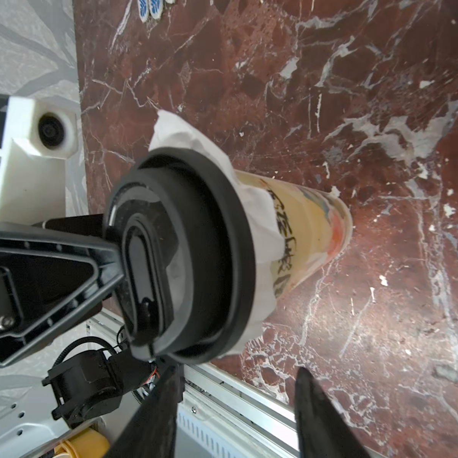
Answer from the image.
**If we only count the gripper's forward direction, how far is the black lid near (177, 226) from the fingertips in inches?**
0.7 inches

**In the wrist camera image, what side-to-side and up-down translation aligns the tool tip with the black lid near (177, 226) in inches?**
0.8 inches left and 1.9 inches up

